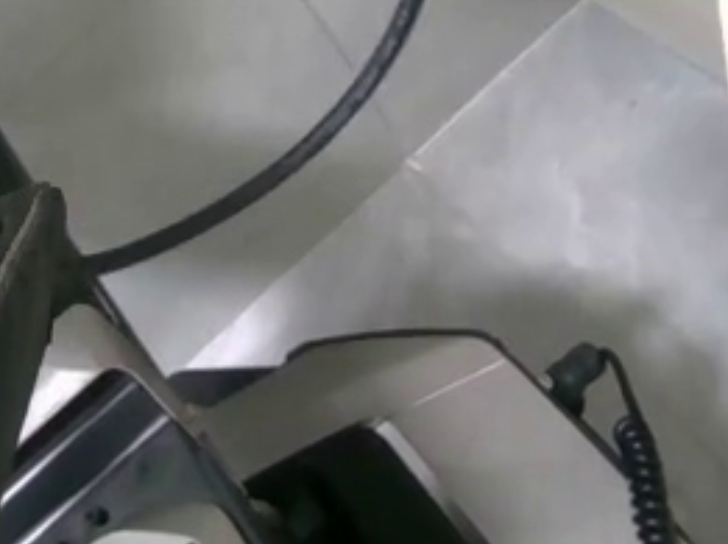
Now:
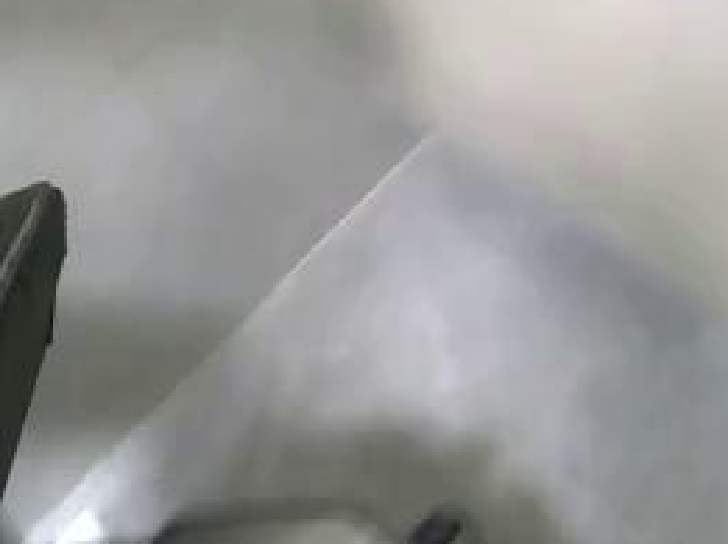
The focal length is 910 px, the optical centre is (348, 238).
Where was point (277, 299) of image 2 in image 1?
[429, 143]
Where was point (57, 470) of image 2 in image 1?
[205, 307]
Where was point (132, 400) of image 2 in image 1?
[278, 241]
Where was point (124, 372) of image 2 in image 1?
[269, 210]
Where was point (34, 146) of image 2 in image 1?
out of view
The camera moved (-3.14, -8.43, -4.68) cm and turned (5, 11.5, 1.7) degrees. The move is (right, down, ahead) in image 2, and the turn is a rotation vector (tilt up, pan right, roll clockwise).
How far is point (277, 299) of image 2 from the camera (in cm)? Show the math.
In image 1: (429, 143)
Lens distortion: small
Corrected for the turn = (429, 143) rotated by (-5, -11.5, -1.7) degrees = (244, 223)
Disparity in y = 223 − 299 = -76 px
Pixels from centre = 223 − 238 = -15 px
Depth = (focal length × move down − pixels from centre × move ahead) ÷ disparity = (910 × (-8.43) − (-15) × (-4.68)) ÷ (-76) = (-7671.3 − 70.2) ÷ (-76) = -7741.5 ÷ (-76) = 101.9 cm
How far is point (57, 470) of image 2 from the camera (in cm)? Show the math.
In image 1: (205, 307)
Lens distortion: small
Corrected for the turn = (205, 307) rotated by (-5, -11.5, -1.7) degrees = (10, 401)
Disparity in y = 401 − 470 = -69 px
Pixels from centre = 401 − 238 = 163 px
Depth = (focal length × move down − pixels from centre × move ahead) ÷ disparity = (910 × (-8.43) − 163 × (-4.68)) ÷ (-69) = (-7671.3 − (-762.84)) ÷ (-69) = -6908.46 ÷ (-69) = 100.1 cm
